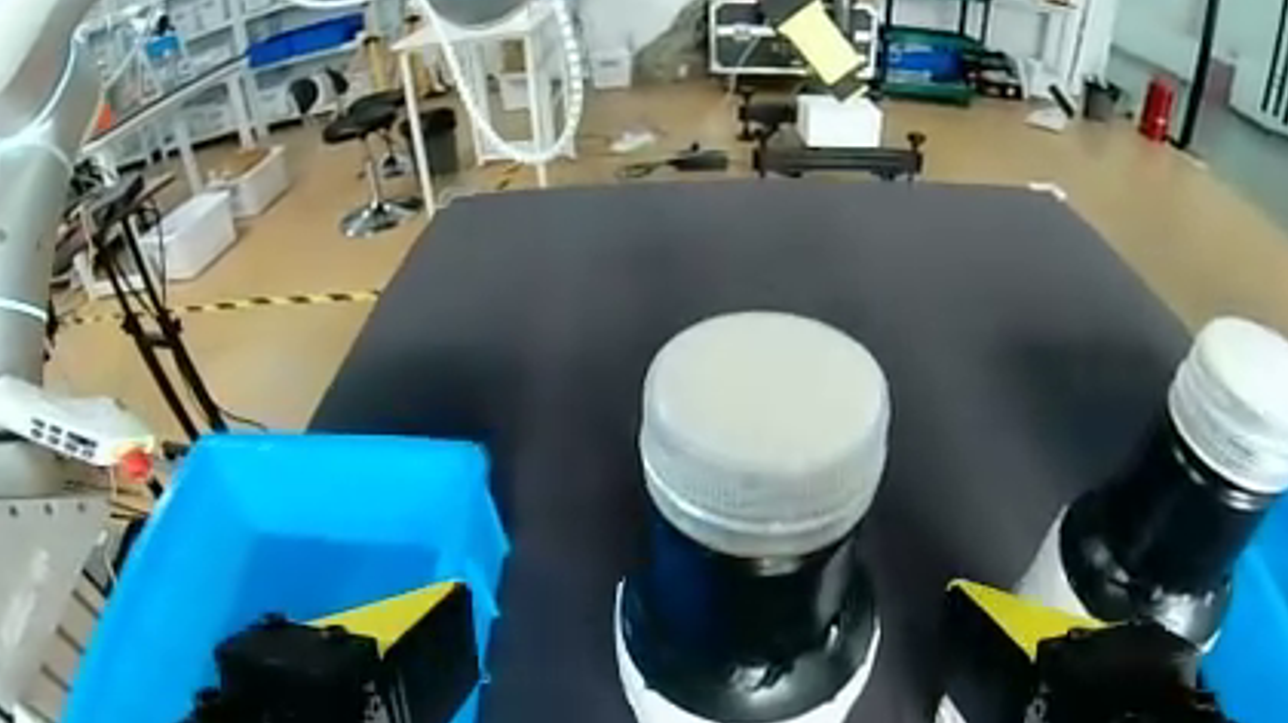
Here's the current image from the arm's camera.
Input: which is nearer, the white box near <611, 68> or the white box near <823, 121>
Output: the white box near <823, 121>
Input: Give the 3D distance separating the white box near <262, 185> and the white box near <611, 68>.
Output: 210.8 cm
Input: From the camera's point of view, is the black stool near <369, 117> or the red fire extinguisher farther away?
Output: the red fire extinguisher
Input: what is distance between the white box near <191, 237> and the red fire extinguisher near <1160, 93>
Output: 520.7 cm
